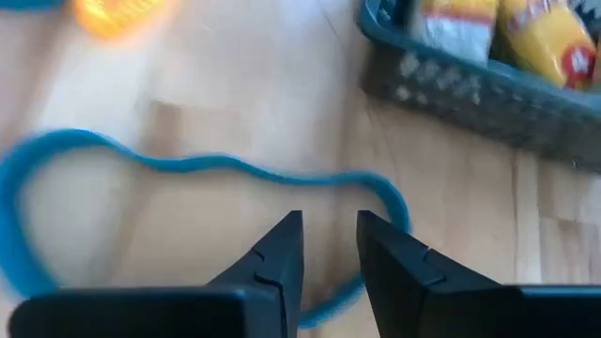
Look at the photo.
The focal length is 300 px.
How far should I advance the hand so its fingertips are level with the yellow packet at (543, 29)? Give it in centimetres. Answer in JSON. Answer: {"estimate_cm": 4.2}
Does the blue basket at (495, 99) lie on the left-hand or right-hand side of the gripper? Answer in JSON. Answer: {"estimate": "right"}
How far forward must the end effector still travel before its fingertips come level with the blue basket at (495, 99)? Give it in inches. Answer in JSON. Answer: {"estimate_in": 0.2}
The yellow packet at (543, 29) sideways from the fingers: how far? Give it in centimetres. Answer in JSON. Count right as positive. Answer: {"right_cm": 8.8}
